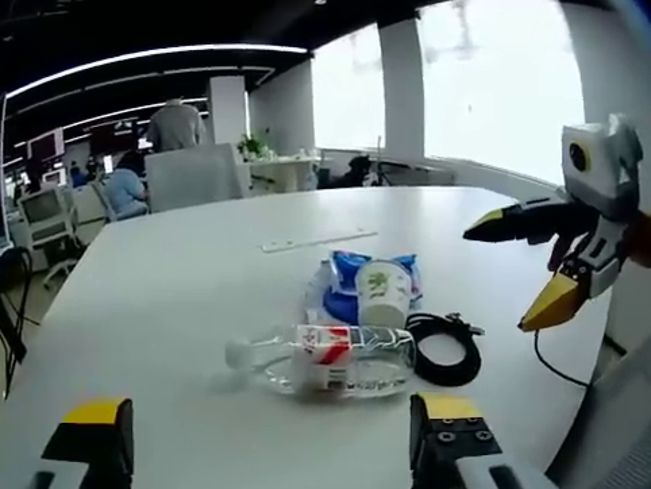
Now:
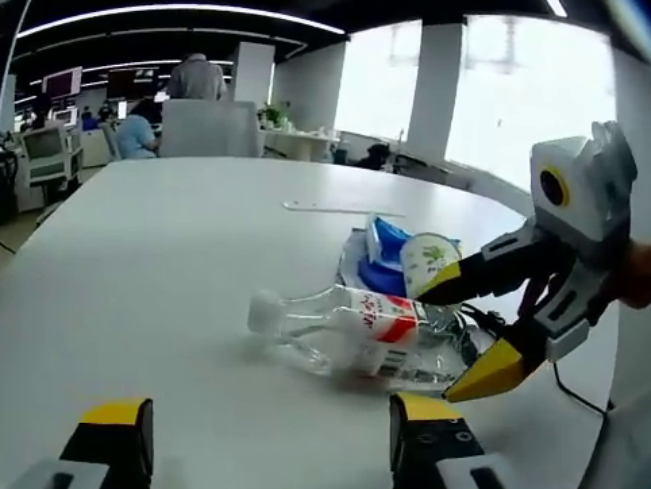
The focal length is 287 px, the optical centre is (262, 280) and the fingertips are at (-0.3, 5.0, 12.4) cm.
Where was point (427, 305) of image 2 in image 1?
[365, 328]
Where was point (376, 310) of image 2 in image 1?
[315, 341]
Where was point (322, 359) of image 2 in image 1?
[285, 383]
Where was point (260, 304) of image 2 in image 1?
[233, 348]
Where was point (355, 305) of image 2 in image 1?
[299, 340]
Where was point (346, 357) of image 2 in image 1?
[300, 379]
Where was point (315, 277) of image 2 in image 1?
[283, 314]
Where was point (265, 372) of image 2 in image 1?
[243, 399]
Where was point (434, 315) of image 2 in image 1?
[368, 336]
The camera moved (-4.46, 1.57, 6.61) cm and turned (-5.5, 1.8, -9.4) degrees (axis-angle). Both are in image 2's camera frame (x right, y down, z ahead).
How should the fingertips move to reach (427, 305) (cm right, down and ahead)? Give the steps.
Same point in image 1: (365, 328)
Lens distortion: too large to triangulate
Depth by eye ≈ 19.0 cm
Right of the camera ≈ 12.5 cm
Down from the camera ≈ 1.9 cm
Offset = (right, down, depth) - fingertips = (12.5, 1.9, 19.0) - (-0.3, 5.0, 12.4) = (12.8, -3.1, 6.6) cm
Between the fingers? no
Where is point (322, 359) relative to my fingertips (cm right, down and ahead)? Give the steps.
Same point in image 1: (285, 383)
Lens distortion: small
With the camera's turn undone = (285, 383) rotated by (5.5, -1.8, 9.4) degrees = (261, 354)
Disparity in x = 261 - 322 = -61 px
Pixels from centre = 261 - 262 = -1 px
Depth = (focal length * move right - pixels from centre * move ahead) / disparity = (287 * (-4.46) - (-1) * 6.61) / (-61) = (-1280.02 - (-6.61)) / (-61) = -1273.41 / (-61) = 20.9 cm
Right of the camera ≈ 4.5 cm
Down from the camera ≈ 6.0 cm
Offset = (right, down, depth) - fingertips = (4.5, 6.0, 20.9) - (-0.3, 5.0, 12.4) = (4.8, 1.0, 8.5) cm
Between the fingers? no
